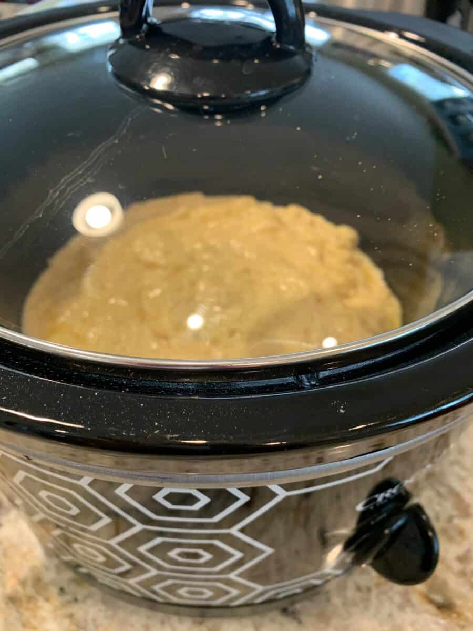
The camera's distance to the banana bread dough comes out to 389 millimeters.
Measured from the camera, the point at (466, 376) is 279 millimeters away.
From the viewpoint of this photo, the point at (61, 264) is 362 millimeters away.
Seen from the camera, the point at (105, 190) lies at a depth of 367 millimeters.
